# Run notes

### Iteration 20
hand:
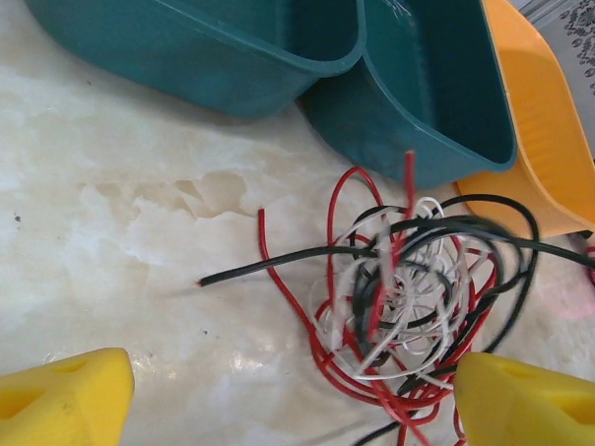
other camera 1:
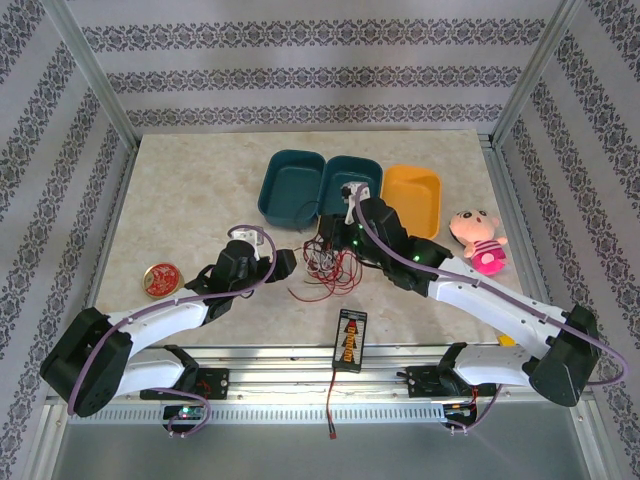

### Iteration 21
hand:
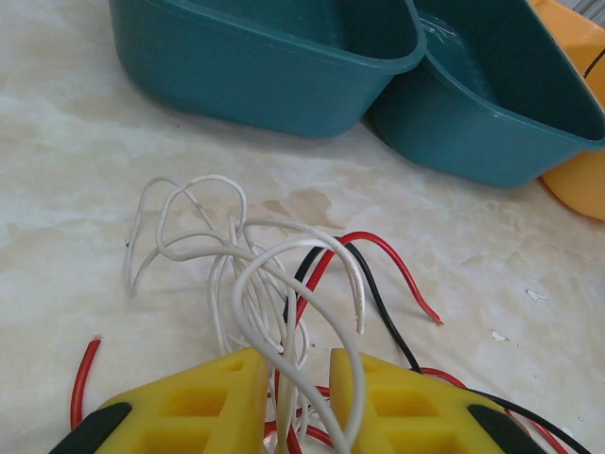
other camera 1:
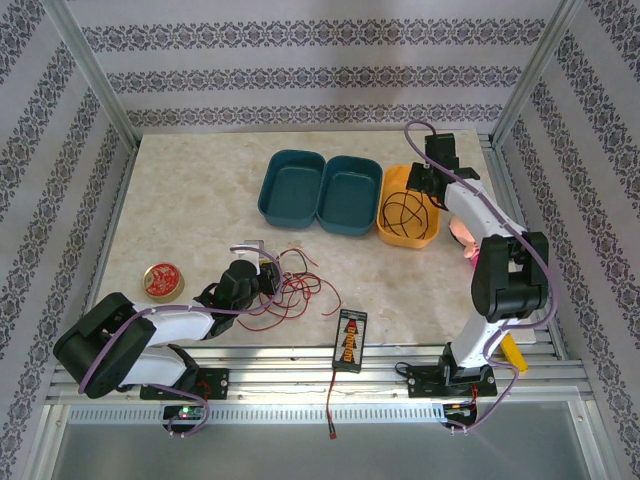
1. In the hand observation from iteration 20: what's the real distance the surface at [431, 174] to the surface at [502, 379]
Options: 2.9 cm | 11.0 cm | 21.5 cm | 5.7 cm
21.5 cm
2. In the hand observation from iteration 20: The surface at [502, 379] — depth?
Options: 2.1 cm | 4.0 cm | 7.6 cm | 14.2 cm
7.6 cm
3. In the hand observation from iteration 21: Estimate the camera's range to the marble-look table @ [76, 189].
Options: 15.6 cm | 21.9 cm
15.6 cm
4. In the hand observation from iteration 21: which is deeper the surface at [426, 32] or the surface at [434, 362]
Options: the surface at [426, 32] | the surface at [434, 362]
the surface at [426, 32]
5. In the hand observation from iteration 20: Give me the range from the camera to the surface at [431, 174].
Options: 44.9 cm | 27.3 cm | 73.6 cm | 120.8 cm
27.3 cm
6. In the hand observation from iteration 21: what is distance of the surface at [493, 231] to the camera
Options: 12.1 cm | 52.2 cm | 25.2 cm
25.2 cm
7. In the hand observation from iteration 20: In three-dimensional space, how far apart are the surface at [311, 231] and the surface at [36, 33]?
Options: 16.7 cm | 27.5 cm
16.7 cm
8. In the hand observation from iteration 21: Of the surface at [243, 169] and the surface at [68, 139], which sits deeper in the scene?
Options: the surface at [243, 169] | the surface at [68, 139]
the surface at [243, 169]
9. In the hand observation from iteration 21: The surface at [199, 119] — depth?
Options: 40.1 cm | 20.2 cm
20.2 cm
